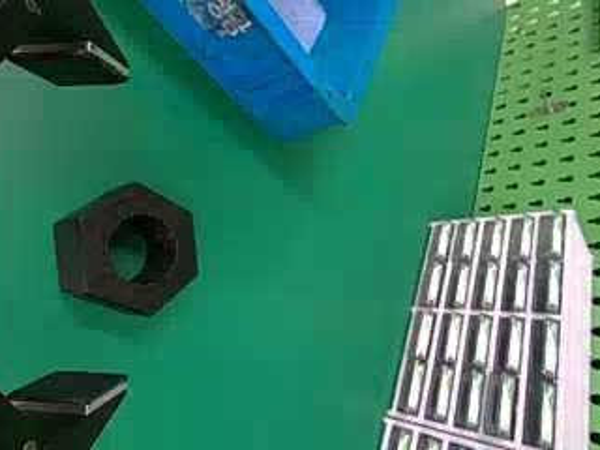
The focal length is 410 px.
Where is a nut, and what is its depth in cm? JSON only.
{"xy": [92, 252], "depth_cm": 26.2}
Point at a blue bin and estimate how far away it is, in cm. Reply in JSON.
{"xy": [284, 92], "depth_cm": 38.8}
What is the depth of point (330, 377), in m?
0.495
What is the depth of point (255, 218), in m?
0.429
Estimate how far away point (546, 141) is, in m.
0.841
